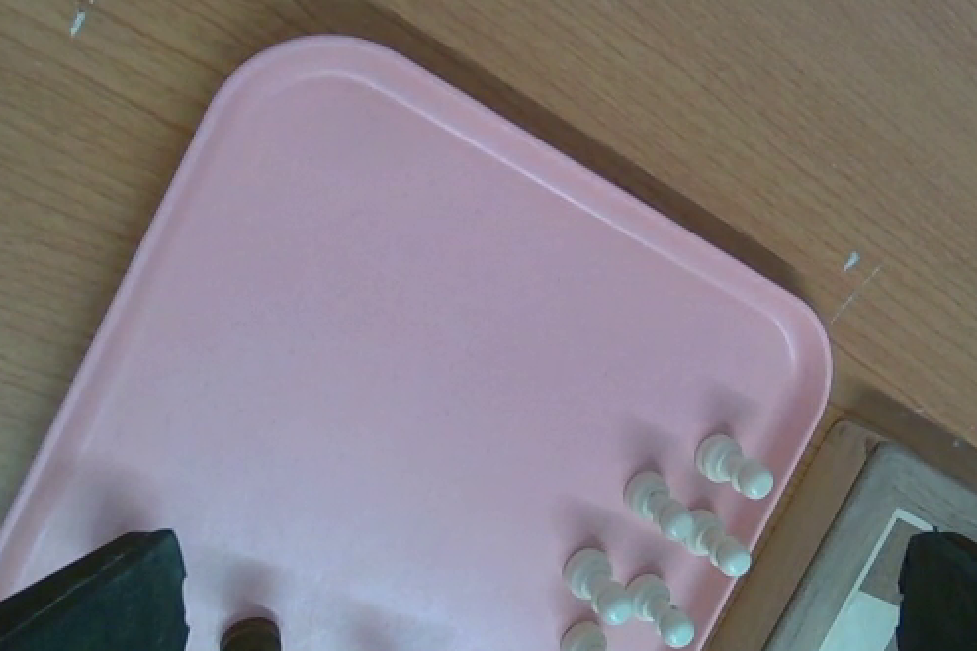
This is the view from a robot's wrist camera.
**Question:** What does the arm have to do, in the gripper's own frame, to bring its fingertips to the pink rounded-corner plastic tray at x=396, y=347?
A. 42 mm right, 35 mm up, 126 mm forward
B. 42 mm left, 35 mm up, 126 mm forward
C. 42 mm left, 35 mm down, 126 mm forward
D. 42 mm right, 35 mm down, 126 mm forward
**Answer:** C.

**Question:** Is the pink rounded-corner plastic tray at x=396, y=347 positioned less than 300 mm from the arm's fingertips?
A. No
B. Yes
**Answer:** B.

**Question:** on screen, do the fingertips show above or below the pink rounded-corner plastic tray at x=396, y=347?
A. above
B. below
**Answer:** B.

